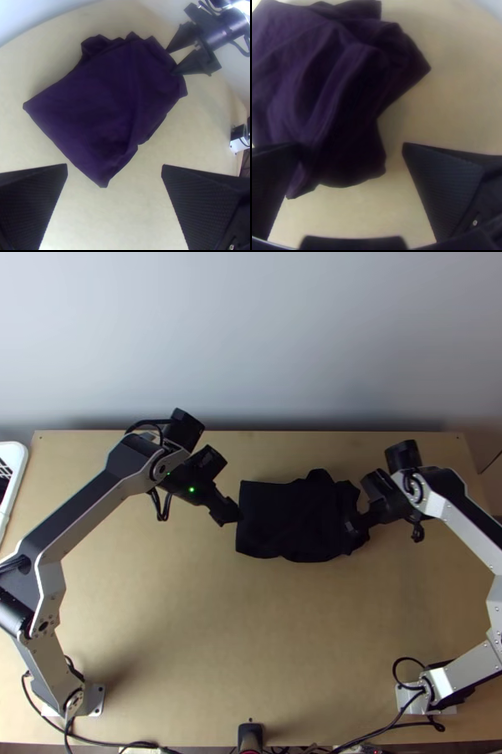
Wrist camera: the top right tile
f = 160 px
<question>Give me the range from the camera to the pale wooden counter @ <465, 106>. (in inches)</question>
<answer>Maybe 7.6 in.</answer>
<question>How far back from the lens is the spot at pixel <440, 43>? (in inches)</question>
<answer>That's 7.7 in.</answer>
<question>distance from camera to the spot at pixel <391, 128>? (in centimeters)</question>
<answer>Around 18.9 cm.</answer>
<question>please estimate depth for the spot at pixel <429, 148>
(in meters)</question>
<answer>0.086 m from the camera.</answer>
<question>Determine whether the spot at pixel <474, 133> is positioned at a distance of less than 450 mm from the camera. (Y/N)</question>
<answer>Y.</answer>
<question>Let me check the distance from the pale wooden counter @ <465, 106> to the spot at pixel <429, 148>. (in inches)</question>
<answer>They're about 5.7 in apart.</answer>
